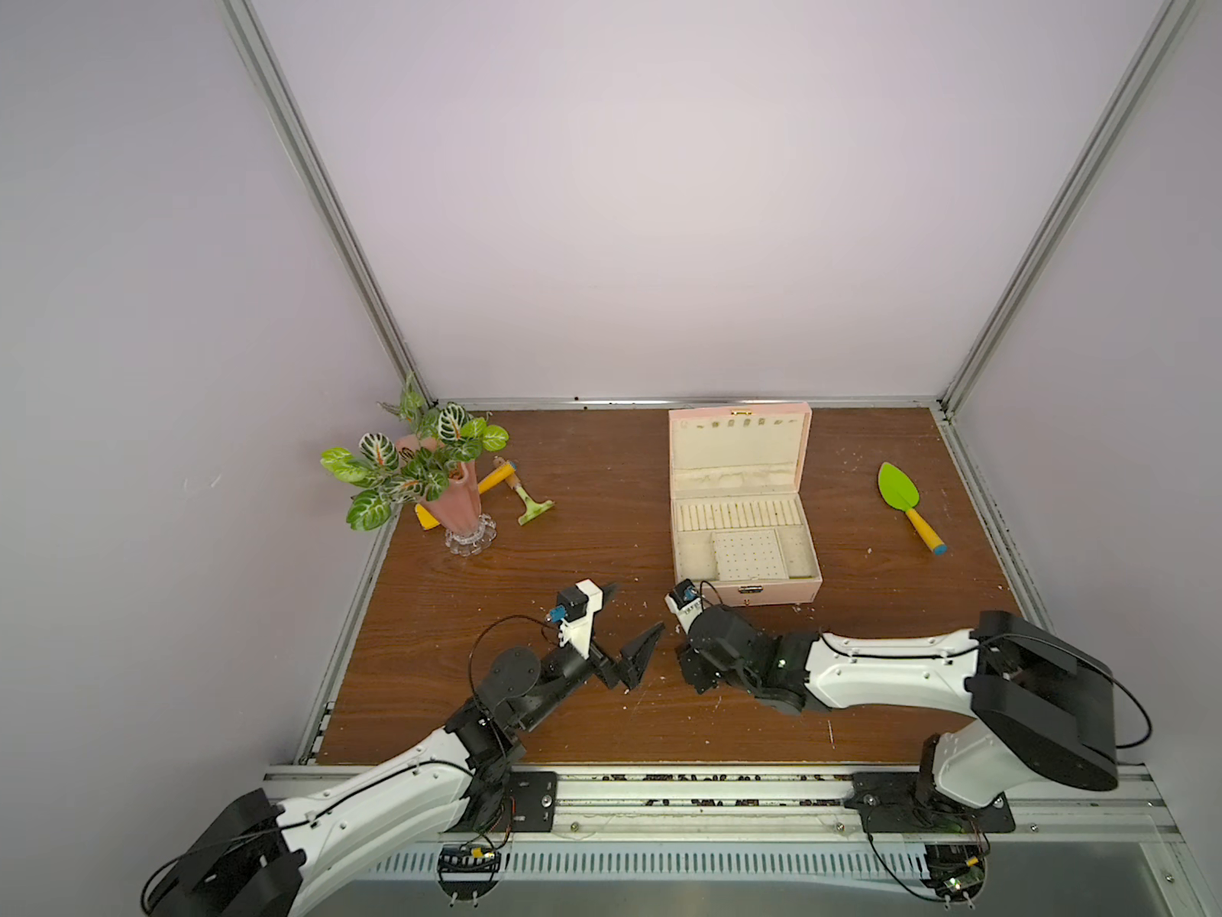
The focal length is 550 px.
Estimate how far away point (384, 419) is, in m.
0.84
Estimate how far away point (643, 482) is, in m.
1.10
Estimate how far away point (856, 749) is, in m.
0.80
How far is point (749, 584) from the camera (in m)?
0.88
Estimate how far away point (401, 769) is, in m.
0.55
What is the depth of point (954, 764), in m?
0.60
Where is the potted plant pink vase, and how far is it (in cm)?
(432, 464), 87.4 cm
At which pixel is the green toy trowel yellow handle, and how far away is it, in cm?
(897, 488), 109.1 cm
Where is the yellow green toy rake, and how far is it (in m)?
(533, 509), 1.056 m
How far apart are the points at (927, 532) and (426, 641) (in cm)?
88.6
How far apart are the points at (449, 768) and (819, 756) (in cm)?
50.5
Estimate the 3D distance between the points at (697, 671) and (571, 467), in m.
0.52
